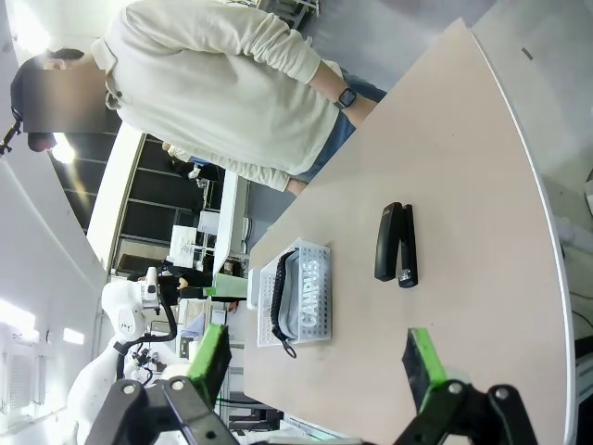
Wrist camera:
**Question:** Report the point-to-point distance between the point at (518, 259) and the point at (27, 246). (Unit: feet) Reply in plain English.
**Answer:** The distance from the point at (518, 259) to the point at (27, 246) is 11.3 ft.

**Question:** Which object has the greater depth, the point at (236, 18) or the point at (62, 421)? Reply in plain English.
**Answer:** Between the point at (236, 18) and the point at (62, 421), the greater distance from the camera belongs to the point at (62, 421).

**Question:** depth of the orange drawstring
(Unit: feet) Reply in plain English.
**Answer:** I don't see any orange drawstring in this image.

**Question:** Point to a stapler, then give the depth in feet.
**Answer:** (396, 242), 1.5 ft

